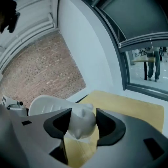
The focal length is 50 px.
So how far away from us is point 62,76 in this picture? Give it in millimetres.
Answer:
1412mm
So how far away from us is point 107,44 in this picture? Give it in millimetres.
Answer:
483mm
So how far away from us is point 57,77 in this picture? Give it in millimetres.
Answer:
1364mm
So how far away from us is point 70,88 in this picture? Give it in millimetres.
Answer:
1571mm
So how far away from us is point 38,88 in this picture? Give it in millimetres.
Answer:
1165mm
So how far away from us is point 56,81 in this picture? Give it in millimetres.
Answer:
1375mm
